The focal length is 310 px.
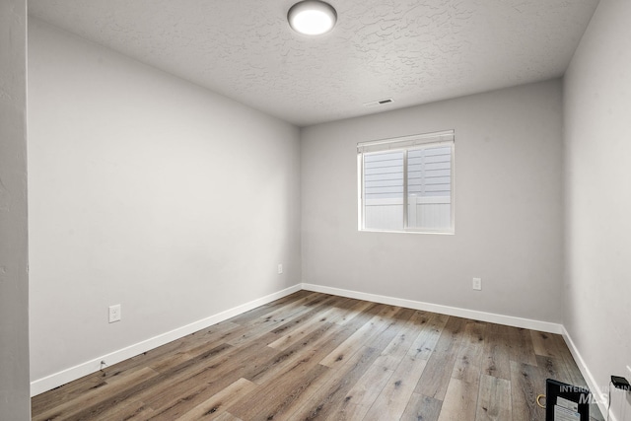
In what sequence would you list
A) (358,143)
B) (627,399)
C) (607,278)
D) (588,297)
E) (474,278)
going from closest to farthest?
(627,399)
(607,278)
(588,297)
(474,278)
(358,143)

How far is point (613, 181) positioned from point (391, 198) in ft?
7.63

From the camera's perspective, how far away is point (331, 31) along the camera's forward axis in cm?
209

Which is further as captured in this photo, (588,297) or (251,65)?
(251,65)

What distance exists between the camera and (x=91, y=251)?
7.28ft

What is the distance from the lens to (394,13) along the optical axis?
1.91 meters

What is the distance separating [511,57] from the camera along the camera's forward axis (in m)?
2.46

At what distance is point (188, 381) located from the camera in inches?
83.0

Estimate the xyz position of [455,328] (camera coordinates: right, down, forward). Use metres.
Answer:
(1.37, 1.16, 2.99)

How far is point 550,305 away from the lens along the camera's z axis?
2885 millimetres

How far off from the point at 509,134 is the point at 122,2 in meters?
3.36

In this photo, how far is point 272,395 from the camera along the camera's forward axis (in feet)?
6.38

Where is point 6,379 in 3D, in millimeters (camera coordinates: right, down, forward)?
(-904, 493, 893)

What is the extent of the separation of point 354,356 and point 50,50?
3.08 metres

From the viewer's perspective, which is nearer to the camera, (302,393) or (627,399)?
(627,399)

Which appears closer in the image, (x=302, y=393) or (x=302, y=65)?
(x=302, y=393)

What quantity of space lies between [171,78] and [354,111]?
6.76 feet

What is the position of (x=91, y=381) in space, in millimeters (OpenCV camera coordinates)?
(-1546, 1175, 2104)

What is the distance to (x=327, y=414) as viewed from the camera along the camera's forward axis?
1766 millimetres

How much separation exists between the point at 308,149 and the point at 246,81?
163cm

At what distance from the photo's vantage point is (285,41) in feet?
7.30

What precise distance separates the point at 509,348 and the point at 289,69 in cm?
302

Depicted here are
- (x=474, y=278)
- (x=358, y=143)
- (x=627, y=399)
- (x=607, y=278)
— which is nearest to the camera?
(x=627, y=399)
